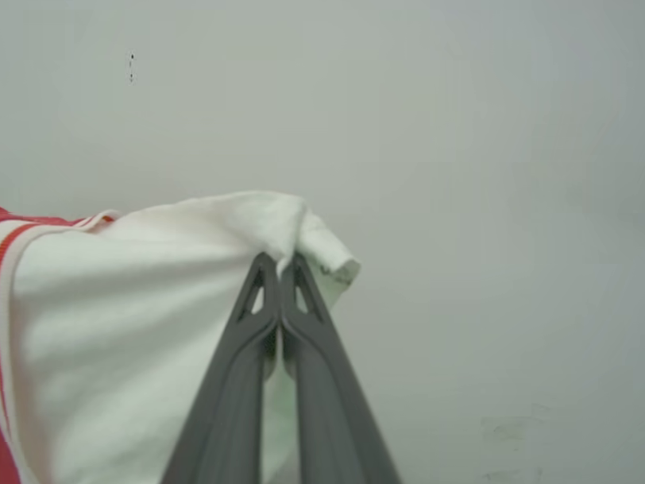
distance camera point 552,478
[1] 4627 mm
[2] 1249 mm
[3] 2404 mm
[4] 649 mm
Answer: 4
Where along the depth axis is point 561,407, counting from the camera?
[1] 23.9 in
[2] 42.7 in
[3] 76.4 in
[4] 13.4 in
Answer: 1
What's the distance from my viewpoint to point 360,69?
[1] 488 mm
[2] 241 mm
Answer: 1
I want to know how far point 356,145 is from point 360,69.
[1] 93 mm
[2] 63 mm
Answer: 1
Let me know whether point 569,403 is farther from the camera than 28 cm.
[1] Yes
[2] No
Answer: 1
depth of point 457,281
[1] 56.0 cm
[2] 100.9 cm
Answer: 1
